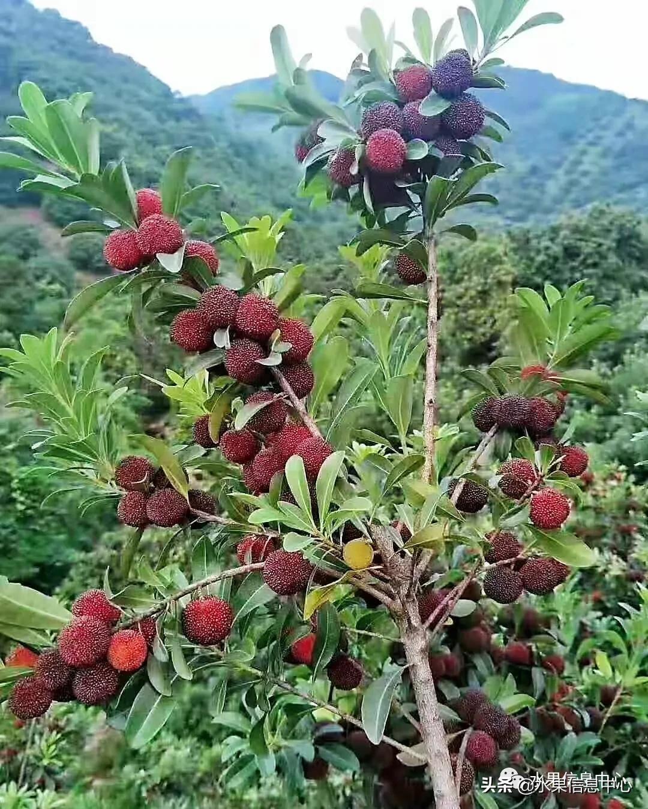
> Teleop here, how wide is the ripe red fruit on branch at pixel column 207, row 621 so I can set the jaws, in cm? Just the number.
3
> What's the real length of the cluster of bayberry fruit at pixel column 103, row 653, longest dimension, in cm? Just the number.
13
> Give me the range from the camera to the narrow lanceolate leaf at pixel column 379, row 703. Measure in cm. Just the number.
65
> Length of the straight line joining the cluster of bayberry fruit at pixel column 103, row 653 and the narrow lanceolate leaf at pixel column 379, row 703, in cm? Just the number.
17
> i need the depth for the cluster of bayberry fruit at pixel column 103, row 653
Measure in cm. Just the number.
59
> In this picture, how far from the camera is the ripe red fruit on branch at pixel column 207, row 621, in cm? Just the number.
62
